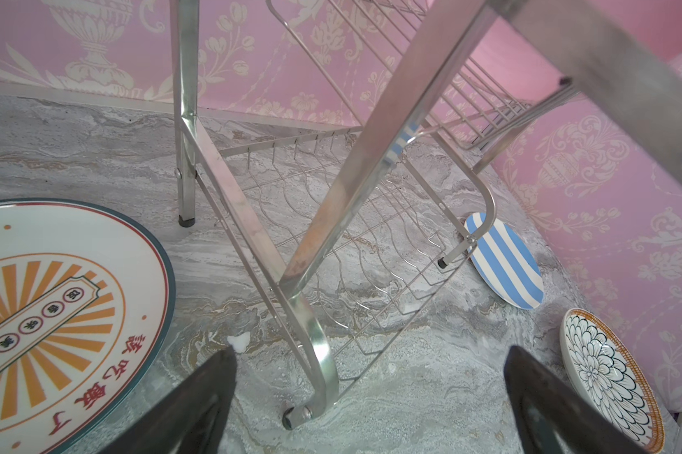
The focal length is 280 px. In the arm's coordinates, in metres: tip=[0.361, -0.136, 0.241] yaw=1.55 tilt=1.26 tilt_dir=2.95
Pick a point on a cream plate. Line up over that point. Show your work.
Cream plate: pixel (78, 291)
Going straight down, the gripper lands at: (250, 431)
Error right in the image ≈ -0.169 m
Error up in the image ≈ 0.083 m
Image right, in the arm's axes = (cos(yaw), sin(yaw)) = (cos(1.55), sin(1.55)) = (0.021, 1.000)
Image up, in the arm's axes = (-sin(yaw), cos(yaw)) = (-1.000, 0.021)
Move = error right × image right + error up × image up = -0.169 × (0.021, 1.000) + 0.083 × (-1.000, 0.021) = (-0.087, -0.167) m
Goal = tip + move = (0.361, -0.136) + (-0.087, -0.167) = (0.274, -0.303) m
Length of the move = √((-0.087)² + (-0.167)²) = 0.188 m
Lined up already (within 0.02 m)? 0.188 ≥ 0.02, so no
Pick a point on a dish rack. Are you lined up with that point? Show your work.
Dish rack: pixel (314, 171)
Going straight down, the gripper lands at: (250, 431)
Error right in the image ≈ 0.010 m
Error up in the image ≈ 0.325 m
Image right, in the arm's axes = (cos(yaw), sin(yaw)) = (cos(1.55), sin(1.55)) = (0.021, 1.000)
Image up, in the arm's axes = (-sin(yaw), cos(yaw)) = (-1.000, 0.021)
Move = error right × image right + error up × image up = 0.010 × (0.021, 1.000) + 0.325 × (-1.000, 0.021) = (-0.325, 0.017) m
Goal = tip + move = (0.361, -0.136) + (-0.325, 0.017) = (0.036, -0.119) m
Length of the move = √((-0.325)² + 0.017²) = 0.325 m
Lined up (within 0.02 m)? 0.325 ≥ 0.02, so no
